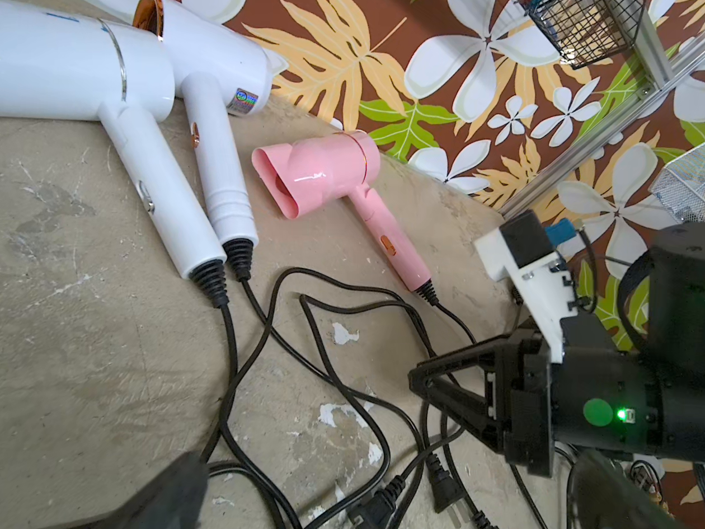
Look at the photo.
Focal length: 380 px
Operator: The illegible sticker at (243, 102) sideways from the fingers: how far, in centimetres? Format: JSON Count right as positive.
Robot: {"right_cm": -16}
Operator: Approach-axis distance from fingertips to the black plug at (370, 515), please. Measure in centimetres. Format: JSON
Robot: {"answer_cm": 9}
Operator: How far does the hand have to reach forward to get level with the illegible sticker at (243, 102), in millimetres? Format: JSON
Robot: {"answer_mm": 352}
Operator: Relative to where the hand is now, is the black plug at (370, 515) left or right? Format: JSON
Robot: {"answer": "left"}
